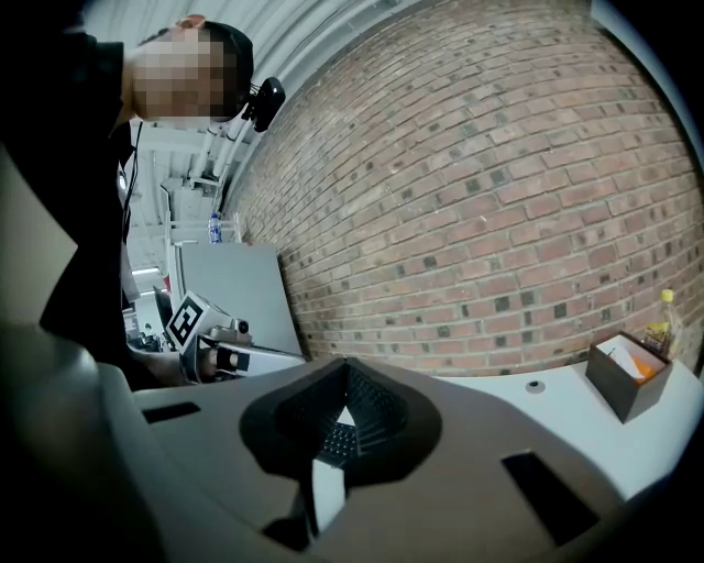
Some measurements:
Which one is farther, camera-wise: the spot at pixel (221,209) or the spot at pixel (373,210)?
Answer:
spot at pixel (221,209)
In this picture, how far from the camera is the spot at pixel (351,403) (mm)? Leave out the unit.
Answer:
96
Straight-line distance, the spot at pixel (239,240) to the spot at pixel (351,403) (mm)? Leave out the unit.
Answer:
1573
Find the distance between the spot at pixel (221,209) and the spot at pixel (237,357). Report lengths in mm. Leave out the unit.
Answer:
2565
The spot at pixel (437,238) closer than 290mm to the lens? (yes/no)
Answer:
No.
